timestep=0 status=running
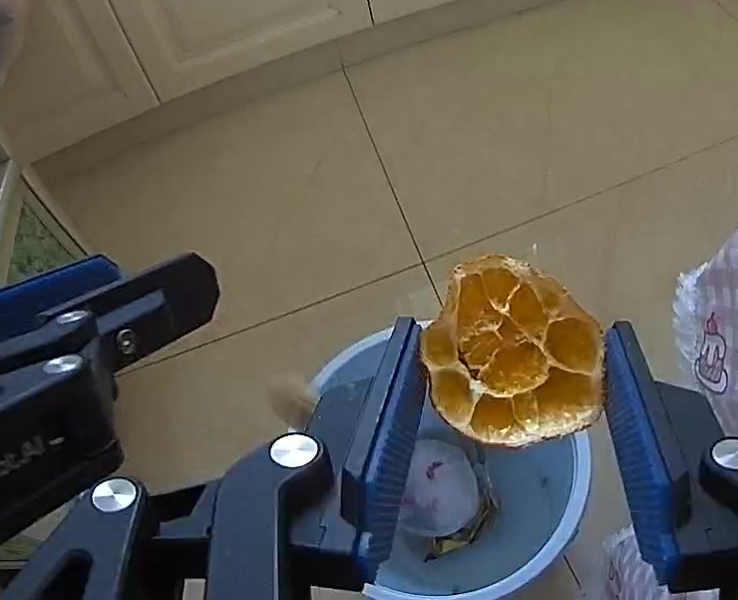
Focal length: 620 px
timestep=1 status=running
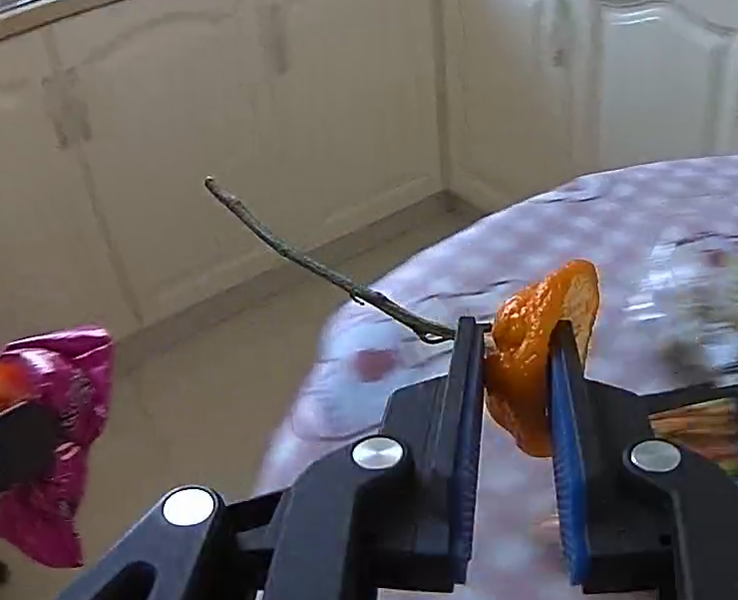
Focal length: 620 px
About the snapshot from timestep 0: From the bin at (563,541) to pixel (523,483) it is 218 millimeters.
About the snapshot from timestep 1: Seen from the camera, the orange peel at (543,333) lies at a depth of 109 millimeters.
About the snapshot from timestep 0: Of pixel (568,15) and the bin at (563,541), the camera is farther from pixel (568,15).
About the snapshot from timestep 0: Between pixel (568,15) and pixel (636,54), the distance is 175 millimeters.
